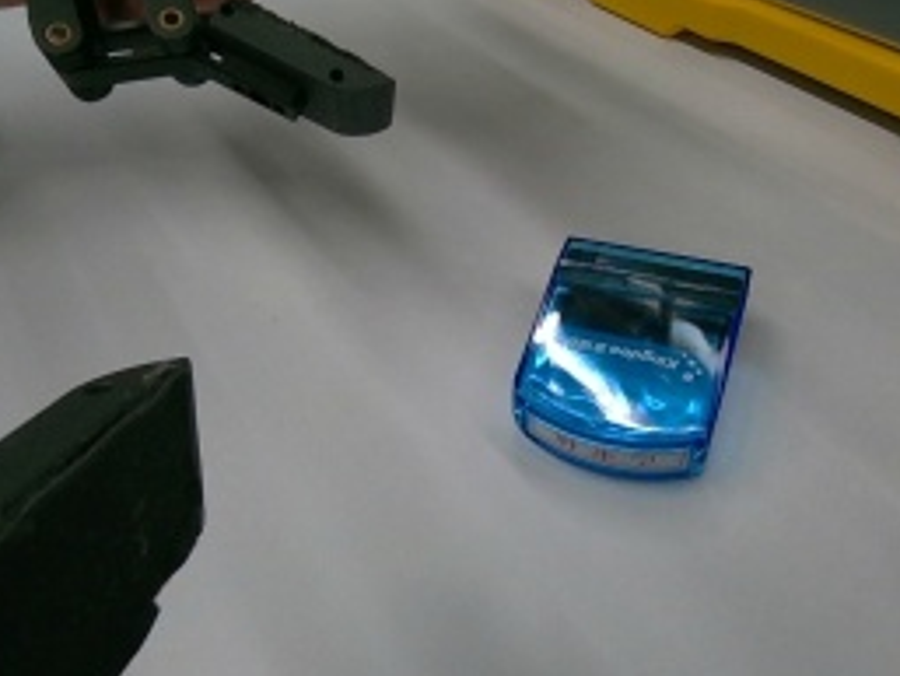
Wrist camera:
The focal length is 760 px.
Please work out how wide the box at (628, 359) is. I need it in inches. Tell me briefly. -> The box at (628, 359) measures 1.9 inches across.
What distance separates the box at (628, 359) from the camera, in inches? Tell me briefly. -> The camera sees the box at (628, 359) at a depth of 7.1 inches.
